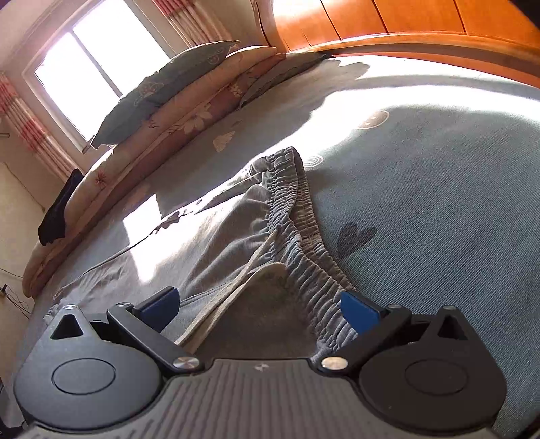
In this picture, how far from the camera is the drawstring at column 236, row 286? 8.8 inches.
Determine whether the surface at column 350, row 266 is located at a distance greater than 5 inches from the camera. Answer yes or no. Yes.
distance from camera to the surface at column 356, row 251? 8.5 inches.
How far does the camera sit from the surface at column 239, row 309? 8.4 inches.
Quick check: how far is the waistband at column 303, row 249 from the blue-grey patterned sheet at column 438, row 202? 5.4 inches.
